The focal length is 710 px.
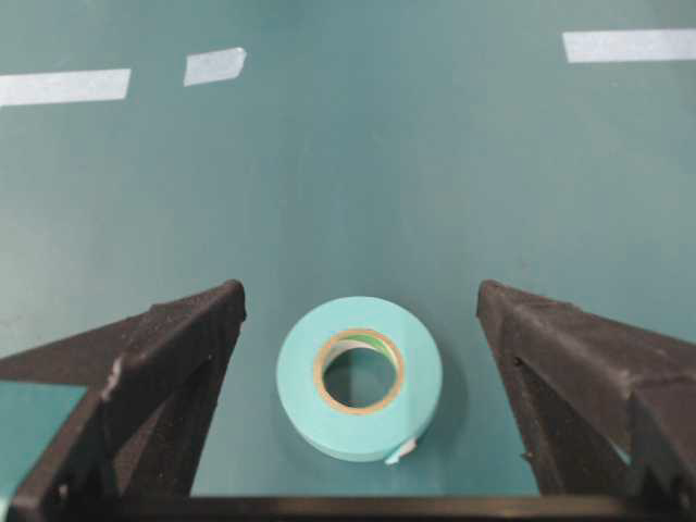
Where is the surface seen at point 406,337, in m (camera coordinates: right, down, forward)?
(0.020, 0.022, 0.233)

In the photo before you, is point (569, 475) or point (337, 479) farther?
point (337, 479)

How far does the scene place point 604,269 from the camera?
0.254m

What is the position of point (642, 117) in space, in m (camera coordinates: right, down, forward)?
(0.121, -0.062, 0.286)

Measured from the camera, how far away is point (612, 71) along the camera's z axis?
0.981 feet

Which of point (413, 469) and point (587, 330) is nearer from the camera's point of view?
point (587, 330)

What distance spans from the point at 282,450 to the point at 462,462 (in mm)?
58

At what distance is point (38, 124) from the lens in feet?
1.001

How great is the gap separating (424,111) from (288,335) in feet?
0.387

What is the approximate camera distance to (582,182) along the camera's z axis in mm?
273

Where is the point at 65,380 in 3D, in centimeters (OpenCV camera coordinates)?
(-3.6, 1.4, 9.0)

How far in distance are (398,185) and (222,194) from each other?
7.0 centimetres

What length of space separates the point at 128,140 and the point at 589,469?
0.786 feet

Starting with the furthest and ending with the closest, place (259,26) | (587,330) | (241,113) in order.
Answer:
1. (259,26)
2. (241,113)
3. (587,330)

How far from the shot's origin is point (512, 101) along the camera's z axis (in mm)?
294

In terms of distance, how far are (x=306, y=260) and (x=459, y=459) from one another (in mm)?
91

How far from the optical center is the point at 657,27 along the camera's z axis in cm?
31.0

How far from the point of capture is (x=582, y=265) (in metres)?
0.255

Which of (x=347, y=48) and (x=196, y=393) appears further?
(x=347, y=48)

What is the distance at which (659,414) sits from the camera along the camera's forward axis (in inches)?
3.21

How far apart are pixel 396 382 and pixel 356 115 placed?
12.3 centimetres

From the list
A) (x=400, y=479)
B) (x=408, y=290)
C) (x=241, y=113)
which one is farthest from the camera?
(x=241, y=113)

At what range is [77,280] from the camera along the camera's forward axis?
266mm
